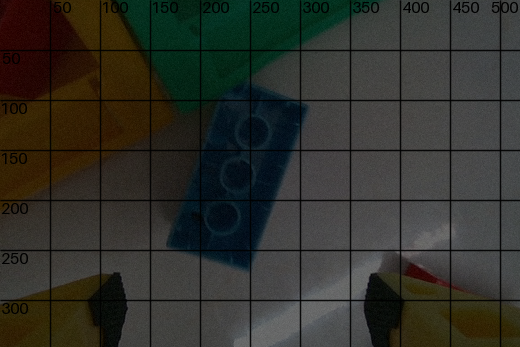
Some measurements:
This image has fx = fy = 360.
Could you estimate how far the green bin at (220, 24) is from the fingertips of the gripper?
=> Looks like 0.072 meters.
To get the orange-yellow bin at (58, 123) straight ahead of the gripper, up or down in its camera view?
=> Move the hand up.
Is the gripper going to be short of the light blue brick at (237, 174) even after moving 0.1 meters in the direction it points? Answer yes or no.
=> No
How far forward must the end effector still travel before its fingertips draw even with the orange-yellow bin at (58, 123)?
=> Roughly 0.020 meters ahead of the tips.
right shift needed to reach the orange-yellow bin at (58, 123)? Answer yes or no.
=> No
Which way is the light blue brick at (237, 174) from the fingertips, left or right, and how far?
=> It comes to 0.002 meters left.
